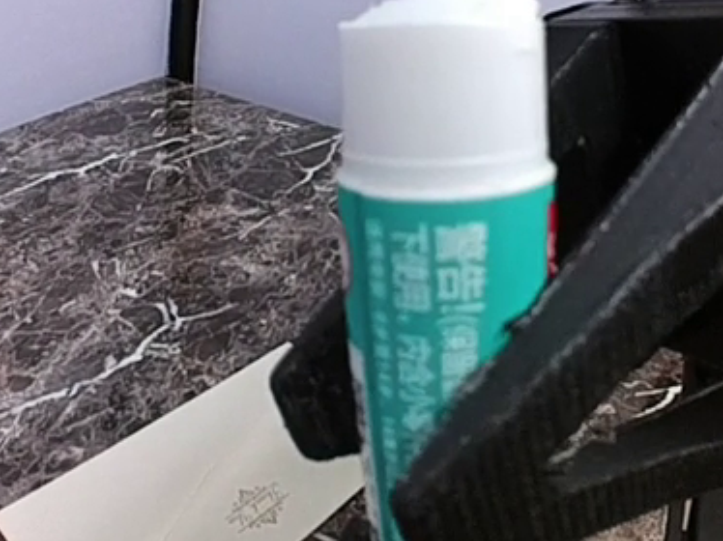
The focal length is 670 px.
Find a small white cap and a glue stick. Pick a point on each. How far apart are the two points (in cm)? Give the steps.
Small white cap: pixel (443, 64), depth ~ 5.9 cm
Glue stick: pixel (447, 174), depth ~ 6.1 cm
Gap in the image plane ~ 1.0 cm
Depth gap = 6.1 - 5.9 = 0.2 cm
Total distance = sqrt(gap in the image plane**2 + depth gap**2) = sqrt(1.0**2 + 0.2**2) = 1.0 cm
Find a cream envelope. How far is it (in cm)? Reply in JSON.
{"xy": [155, 532], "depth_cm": 26.6}
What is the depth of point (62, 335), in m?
0.37
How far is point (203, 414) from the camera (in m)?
0.34
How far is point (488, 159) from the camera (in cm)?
6.1
